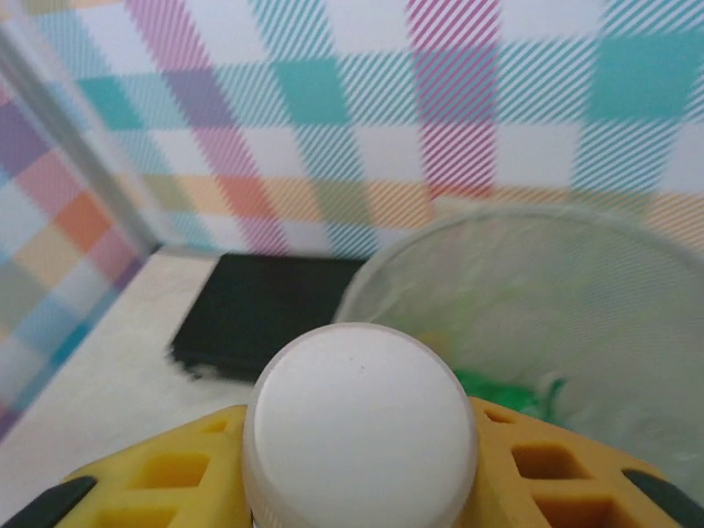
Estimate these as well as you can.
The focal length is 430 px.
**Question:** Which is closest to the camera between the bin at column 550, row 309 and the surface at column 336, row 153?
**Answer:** The bin at column 550, row 309 is nearer the lens.

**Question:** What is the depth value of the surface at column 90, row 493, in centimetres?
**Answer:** Depth: 5.8cm.

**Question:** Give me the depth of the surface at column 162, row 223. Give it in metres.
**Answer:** I'd estimate 0.869m.

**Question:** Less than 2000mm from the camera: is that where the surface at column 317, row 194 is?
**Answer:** yep

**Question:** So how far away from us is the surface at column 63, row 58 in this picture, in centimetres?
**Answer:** Depth: 62.3cm.

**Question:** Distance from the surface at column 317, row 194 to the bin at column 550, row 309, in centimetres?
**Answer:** I get 38.3cm.

